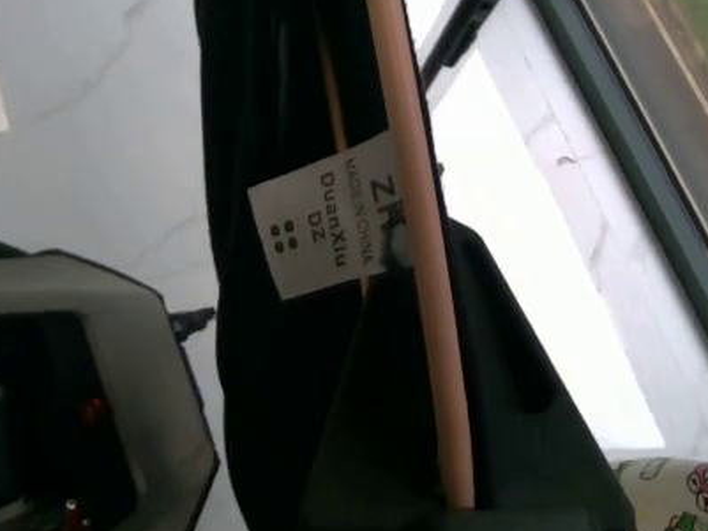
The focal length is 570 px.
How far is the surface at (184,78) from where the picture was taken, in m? Roughly 1.24m.
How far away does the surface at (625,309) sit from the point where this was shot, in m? Roughly 1.40m.
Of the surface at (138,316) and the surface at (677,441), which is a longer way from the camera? The surface at (677,441).
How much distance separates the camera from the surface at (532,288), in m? Roughly 1.34m.
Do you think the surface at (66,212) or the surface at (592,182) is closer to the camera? The surface at (66,212).
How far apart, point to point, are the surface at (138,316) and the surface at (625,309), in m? Roughly 1.15m.
